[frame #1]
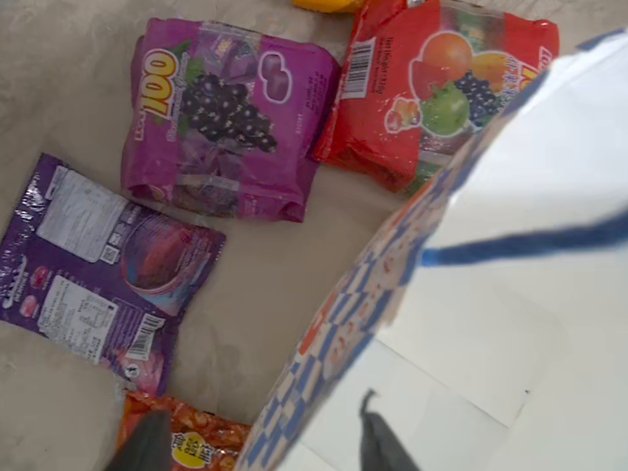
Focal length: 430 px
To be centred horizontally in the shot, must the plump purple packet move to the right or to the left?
Right.
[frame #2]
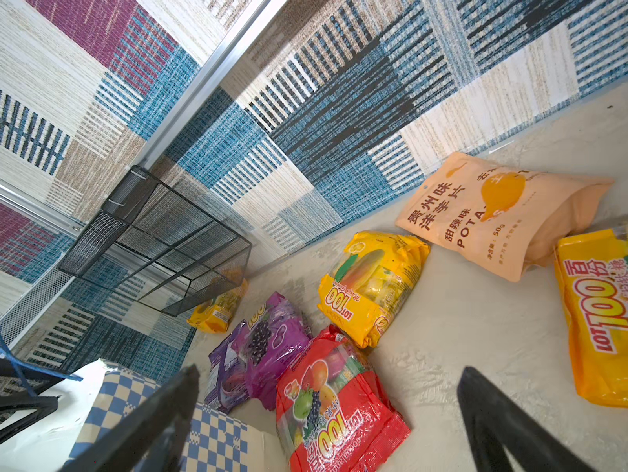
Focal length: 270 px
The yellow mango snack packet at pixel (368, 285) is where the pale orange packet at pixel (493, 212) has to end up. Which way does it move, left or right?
Left.
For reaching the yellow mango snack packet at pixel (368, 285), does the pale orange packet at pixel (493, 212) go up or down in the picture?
Down.
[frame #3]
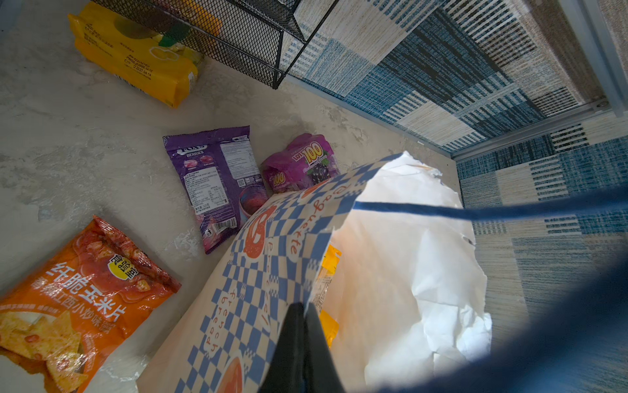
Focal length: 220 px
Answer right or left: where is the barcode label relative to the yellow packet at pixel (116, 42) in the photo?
Right.
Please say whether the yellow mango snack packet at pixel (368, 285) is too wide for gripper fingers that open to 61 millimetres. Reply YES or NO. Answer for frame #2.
YES.
